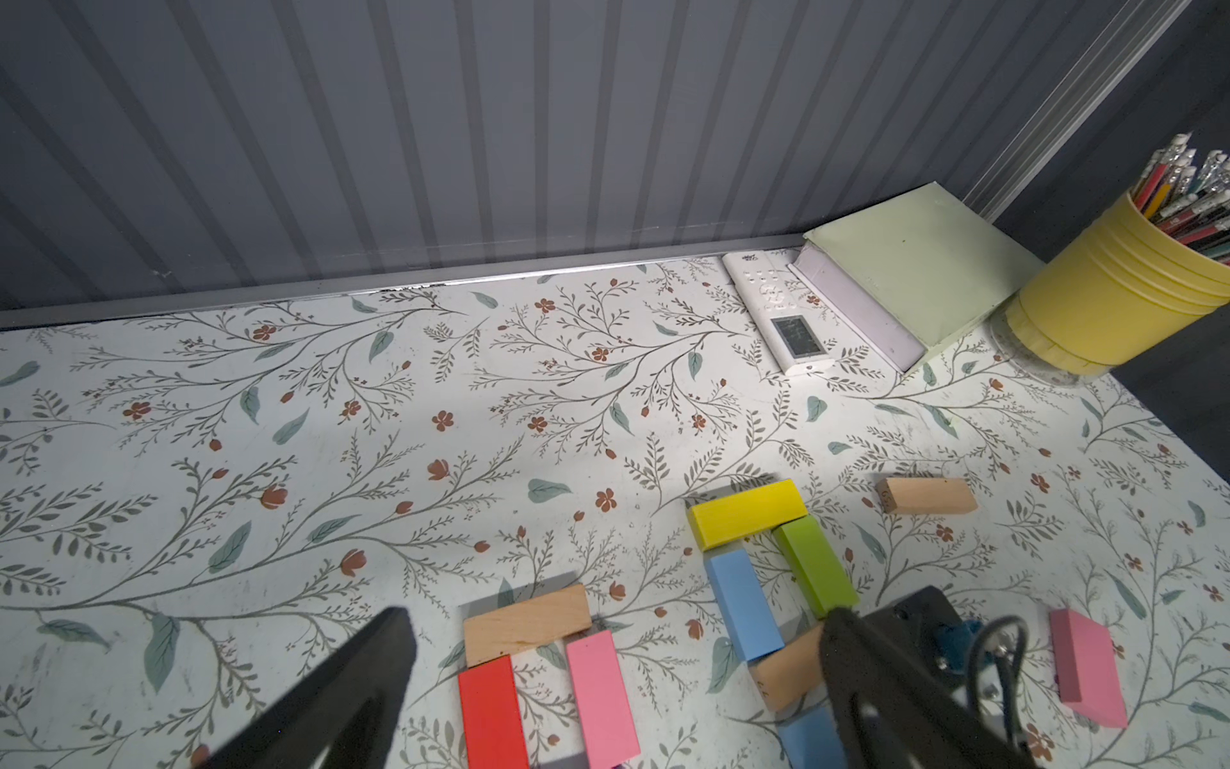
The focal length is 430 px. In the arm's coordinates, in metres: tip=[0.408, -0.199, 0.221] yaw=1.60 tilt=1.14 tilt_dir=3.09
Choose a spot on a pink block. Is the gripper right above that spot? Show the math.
Pink block: pixel (604, 709)
Going straight down, the gripper lands at: (561, 699)
Offset right in the picture ≈ 0.024 m
Offset up in the picture ≈ -0.005 m
Picture right, in the arm's axes = (cos(yaw), sin(yaw)) = (cos(1.60), sin(1.60)) = (-0.029, 1.000)
Picture up, in the arm's axes = (-sin(yaw), cos(yaw)) = (-1.000, -0.029)
Move = offset right * picture right + offset up * picture up = 0.024 * (-0.029, 1.000) + (-0.005) * (-1.000, -0.029) = (0.004, 0.024) m
New position = tip + move = (0.408, -0.199) + (0.004, 0.024) = (0.412, -0.175) m
Distance to move = sqrt(0.004^2 + 0.024^2) = 0.024 m
Lined up (within 0.02 m)? 0.024 >= 0.02, so no
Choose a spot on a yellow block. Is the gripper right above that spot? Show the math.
Yellow block: pixel (724, 519)
Going straight down, the gripper lands at: (561, 699)
Offset right in the picture ≈ 0.111 m
Offset up in the picture ≈ 0.103 m
Picture right, in the arm's axes = (cos(yaw), sin(yaw)) = (cos(1.60), sin(1.60)) = (-0.029, 1.000)
Picture up, in the arm's axes = (-sin(yaw), cos(yaw)) = (-1.000, -0.029)
Move = offset right * picture right + offset up * picture up = 0.111 * (-0.029, 1.000) + 0.103 * (-1.000, -0.029) = (-0.106, 0.108) m
New position = tip + move = (0.408, -0.199) + (-0.106, 0.108) = (0.302, -0.091) m
Distance to move = sqrt((-0.106)^2 + 0.108^2) = 0.151 m
Lined up (within 0.02 m)? 0.151 >= 0.02, so no
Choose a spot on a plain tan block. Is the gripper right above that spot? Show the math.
Plain tan block: pixel (532, 623)
Going straight down, the gripper lands at: (561, 699)
Offset right in the picture ≈ -0.021 m
Offset up in the picture ≈ 0.036 m
Picture right, in the arm's axes = (cos(yaw), sin(yaw)) = (cos(1.60), sin(1.60)) = (-0.029, 1.000)
Picture up, in the arm's axes = (-sin(yaw), cos(yaw)) = (-1.000, -0.029)
Move = offset right * picture right + offset up * picture up = -0.021 * (-0.029, 1.000) + 0.036 * (-1.000, -0.029) = (-0.035, -0.022) m
New position = tip + move = (0.408, -0.199) + (-0.035, -0.022) = (0.373, -0.221) m
Distance to move = sqrt((-0.035)^2 + (-0.022)^2) = 0.041 m
Lined up (within 0.02 m)? 0.041 >= 0.02, so no
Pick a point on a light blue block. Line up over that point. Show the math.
Light blue block: pixel (732, 575)
Going straight down, the gripper lands at: (561, 699)
Offset right in the picture ≈ 0.111 m
Offset up in the picture ≈ 0.066 m
Picture right, in the arm's axes = (cos(yaw), sin(yaw)) = (cos(1.60), sin(1.60)) = (-0.029, 1.000)
Picture up, in the arm's axes = (-sin(yaw), cos(yaw)) = (-1.000, -0.029)
Move = offset right * picture right + offset up * picture up = 0.111 * (-0.029, 1.000) + 0.066 * (-1.000, -0.029) = (-0.069, 0.109) m
New position = tip + move = (0.408, -0.199) + (-0.069, 0.109) = (0.339, -0.090) m
Distance to move = sqrt((-0.069)^2 + 0.109^2) = 0.129 m
Lined up before moving (within 0.02 m)? 0.129 >= 0.02, so no
